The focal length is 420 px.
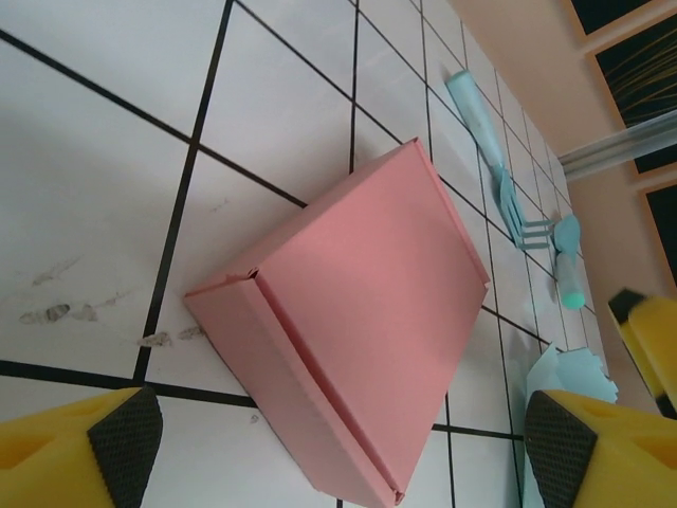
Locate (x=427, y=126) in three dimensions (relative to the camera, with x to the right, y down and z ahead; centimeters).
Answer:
(8.0, -11.4, 36.8)

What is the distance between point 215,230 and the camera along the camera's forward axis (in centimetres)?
17.5

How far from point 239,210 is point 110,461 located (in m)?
0.126

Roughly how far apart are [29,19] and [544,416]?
0.637ft

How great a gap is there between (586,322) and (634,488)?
64.0 cm

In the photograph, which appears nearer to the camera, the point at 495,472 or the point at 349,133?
the point at 349,133

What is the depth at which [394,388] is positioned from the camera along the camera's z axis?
166mm

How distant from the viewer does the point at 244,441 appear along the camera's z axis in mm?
159

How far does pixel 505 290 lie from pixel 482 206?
0.279ft

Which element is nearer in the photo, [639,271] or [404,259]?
[404,259]

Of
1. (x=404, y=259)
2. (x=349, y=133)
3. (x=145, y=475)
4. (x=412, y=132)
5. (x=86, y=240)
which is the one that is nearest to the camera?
(x=145, y=475)

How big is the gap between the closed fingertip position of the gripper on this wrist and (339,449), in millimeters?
61

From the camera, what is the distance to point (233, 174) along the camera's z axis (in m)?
0.190

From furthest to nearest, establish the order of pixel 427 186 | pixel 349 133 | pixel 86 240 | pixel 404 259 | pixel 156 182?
1. pixel 349 133
2. pixel 427 186
3. pixel 404 259
4. pixel 156 182
5. pixel 86 240

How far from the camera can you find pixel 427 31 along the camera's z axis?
0.433m

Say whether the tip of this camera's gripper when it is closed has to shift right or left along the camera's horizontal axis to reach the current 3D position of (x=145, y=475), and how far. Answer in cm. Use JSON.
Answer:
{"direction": "left", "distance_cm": 4.2}

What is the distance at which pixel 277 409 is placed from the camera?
0.157 meters

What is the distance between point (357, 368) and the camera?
154 mm

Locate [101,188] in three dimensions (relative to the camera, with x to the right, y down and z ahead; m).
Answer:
(-0.082, -0.023, 0.144)

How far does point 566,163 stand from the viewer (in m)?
0.826

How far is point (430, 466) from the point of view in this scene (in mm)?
240

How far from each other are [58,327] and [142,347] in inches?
1.02

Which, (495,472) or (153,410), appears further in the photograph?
(495,472)

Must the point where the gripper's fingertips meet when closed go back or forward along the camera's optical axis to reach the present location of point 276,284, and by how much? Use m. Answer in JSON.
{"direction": "forward", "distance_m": 0.043}

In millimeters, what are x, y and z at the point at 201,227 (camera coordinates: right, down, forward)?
(-55, -12, 170)

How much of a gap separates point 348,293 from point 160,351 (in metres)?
0.070

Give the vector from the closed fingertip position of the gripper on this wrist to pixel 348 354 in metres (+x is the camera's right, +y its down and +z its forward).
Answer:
(0.003, 0.001, 0.059)
